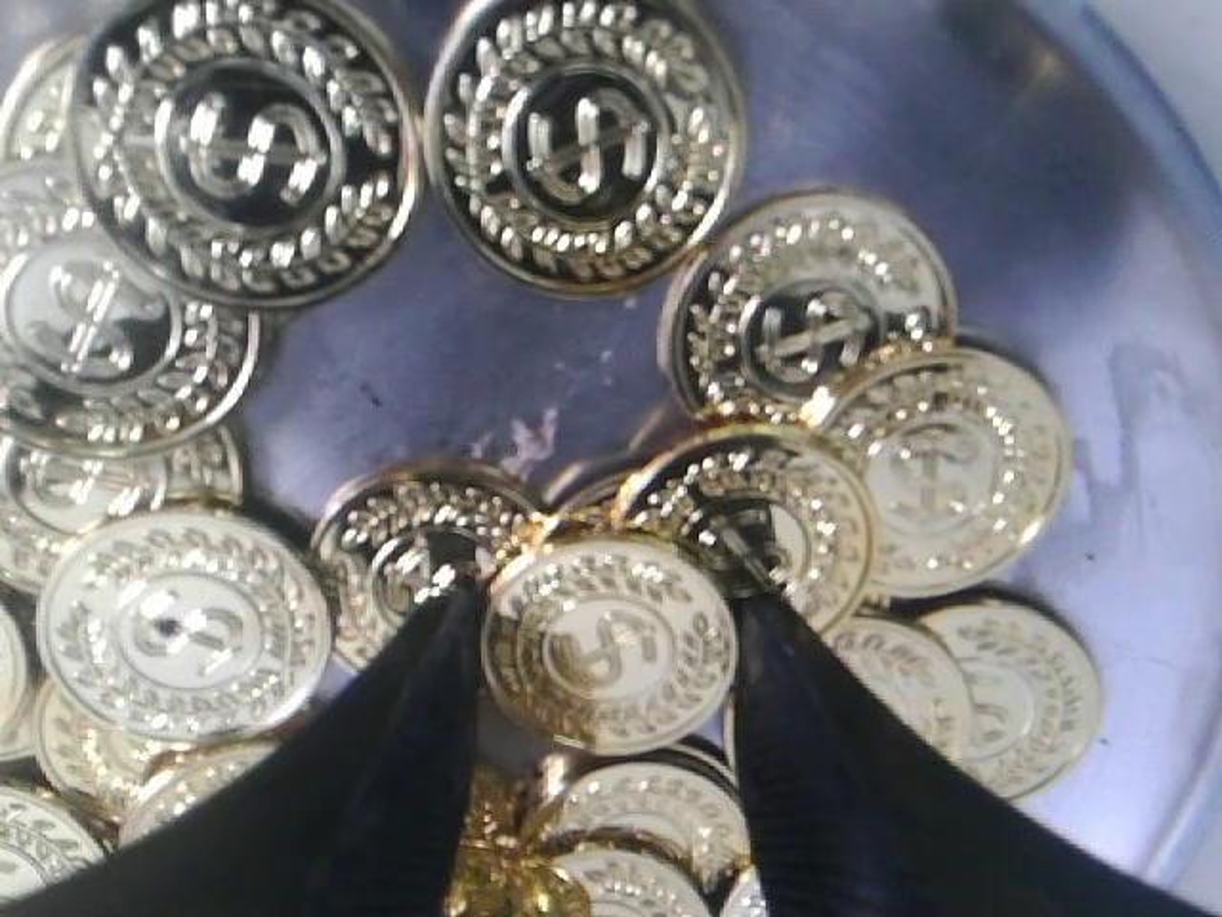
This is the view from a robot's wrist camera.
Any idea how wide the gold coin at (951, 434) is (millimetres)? 25 millimetres
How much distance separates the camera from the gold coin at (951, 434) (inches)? 5 inches
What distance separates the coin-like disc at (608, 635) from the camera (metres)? 0.12 metres
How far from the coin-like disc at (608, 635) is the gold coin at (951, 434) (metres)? 0.05 metres
